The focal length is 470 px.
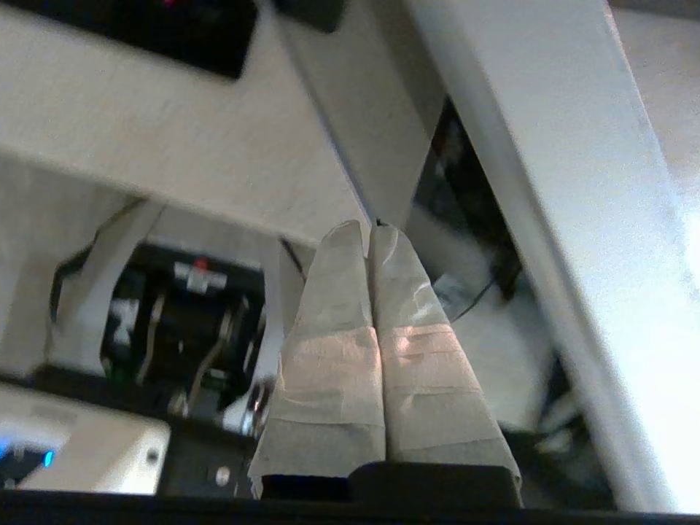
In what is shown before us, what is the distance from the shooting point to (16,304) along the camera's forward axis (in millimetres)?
1087

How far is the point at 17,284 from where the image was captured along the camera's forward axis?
3.531ft

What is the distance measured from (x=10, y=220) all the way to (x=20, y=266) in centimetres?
11.1

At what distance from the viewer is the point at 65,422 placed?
0.383 metres

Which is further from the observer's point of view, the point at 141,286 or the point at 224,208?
the point at 141,286

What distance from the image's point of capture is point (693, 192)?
0.407 meters

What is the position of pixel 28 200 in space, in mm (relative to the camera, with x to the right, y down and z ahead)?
(-748, -144, 1038)

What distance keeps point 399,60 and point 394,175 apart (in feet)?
0.276

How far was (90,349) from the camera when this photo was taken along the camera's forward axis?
94.1cm

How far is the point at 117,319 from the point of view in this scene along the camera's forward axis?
932 millimetres

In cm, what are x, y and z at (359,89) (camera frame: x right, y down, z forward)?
(0.6, -12.9, 35.0)

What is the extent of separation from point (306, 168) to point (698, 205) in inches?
13.00

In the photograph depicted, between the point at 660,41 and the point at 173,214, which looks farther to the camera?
the point at 173,214

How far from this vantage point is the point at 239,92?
338 millimetres

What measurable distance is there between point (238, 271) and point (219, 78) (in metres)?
0.632

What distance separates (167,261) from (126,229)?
10.1cm

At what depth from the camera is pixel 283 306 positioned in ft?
3.164

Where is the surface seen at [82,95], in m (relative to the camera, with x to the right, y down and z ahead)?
(-0.191, -0.119, 0.321)

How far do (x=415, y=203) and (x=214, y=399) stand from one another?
78.4 cm

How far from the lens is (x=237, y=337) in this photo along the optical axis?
96.6 cm

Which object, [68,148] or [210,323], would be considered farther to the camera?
[210,323]
